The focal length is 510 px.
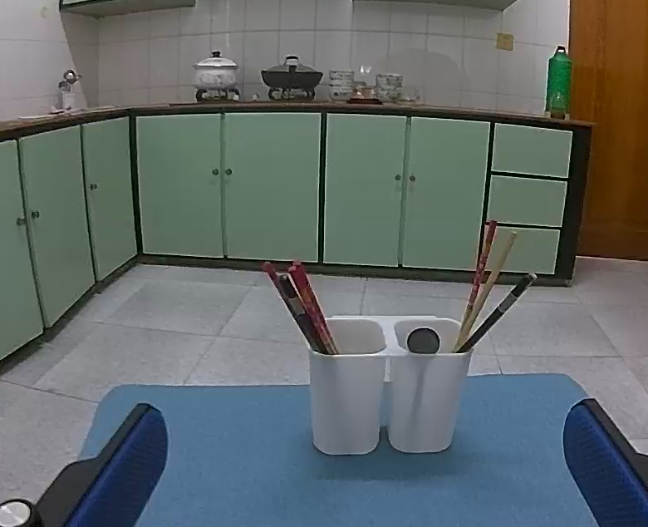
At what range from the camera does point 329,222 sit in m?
2.288

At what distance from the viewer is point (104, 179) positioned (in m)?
2.063

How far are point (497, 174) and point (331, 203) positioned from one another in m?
0.745

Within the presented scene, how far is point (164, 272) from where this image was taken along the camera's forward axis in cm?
237.4

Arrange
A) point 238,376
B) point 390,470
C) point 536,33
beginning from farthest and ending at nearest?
point 536,33
point 238,376
point 390,470

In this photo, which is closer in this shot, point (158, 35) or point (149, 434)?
point (149, 434)

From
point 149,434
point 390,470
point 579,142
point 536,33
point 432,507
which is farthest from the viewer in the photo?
point 536,33

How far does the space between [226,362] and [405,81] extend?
5.590 feet

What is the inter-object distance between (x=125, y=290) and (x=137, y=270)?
24.9 cm

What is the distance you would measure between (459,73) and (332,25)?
710 mm

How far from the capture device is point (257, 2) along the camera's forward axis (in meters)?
2.466

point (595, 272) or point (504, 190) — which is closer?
point (504, 190)

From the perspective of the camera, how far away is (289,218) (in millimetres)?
2307

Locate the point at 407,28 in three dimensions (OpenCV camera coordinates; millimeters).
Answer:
(415, -1213, 2410)

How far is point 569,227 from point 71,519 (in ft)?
7.748

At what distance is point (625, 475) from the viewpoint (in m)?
0.081

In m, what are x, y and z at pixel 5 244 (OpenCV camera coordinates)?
(-1.040, -0.058, 1.424)

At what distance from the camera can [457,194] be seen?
7.078 feet

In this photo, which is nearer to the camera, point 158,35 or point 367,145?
point 367,145

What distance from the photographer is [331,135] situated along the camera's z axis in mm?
2155

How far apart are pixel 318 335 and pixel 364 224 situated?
6.133 feet

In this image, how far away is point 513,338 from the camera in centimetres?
176.5

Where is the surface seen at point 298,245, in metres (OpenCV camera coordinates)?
(-0.117, -0.082, 2.347)
